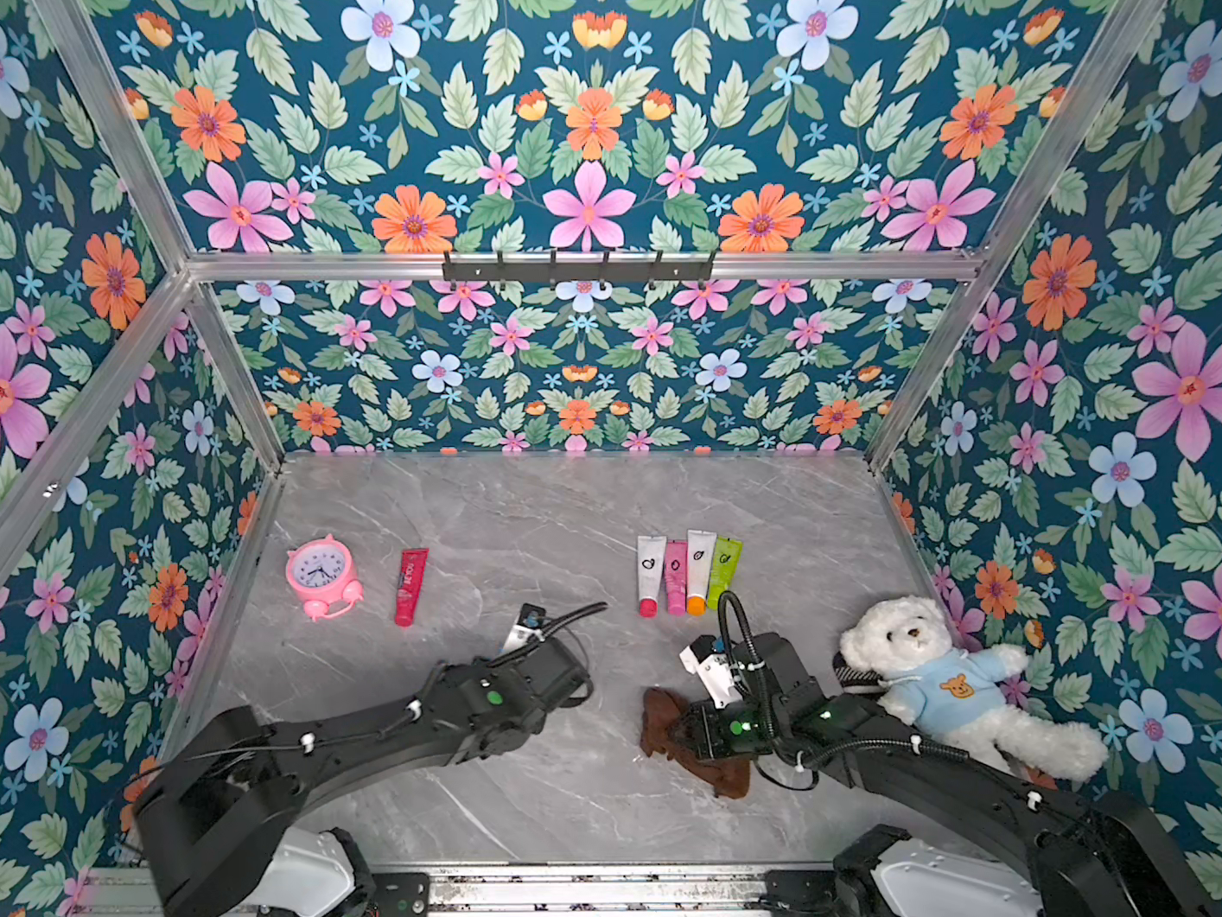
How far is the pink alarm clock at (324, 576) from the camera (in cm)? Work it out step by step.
Endpoints: (292, 592), (355, 561)
Physical span ≈ 10.7 cm
Span in the image = √((355 − 292)² + (592 − 561)²) = 70 px
Focal length ≈ 630 px
Distance = focal length × physical span ÷ span in the image = 630 × 10.7 ÷ 70 = 96.3 cm
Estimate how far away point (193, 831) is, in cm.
44.0
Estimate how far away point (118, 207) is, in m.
0.829
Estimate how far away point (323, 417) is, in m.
1.189
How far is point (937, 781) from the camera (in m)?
0.524
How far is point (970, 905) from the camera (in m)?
0.536
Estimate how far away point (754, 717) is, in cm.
73.5
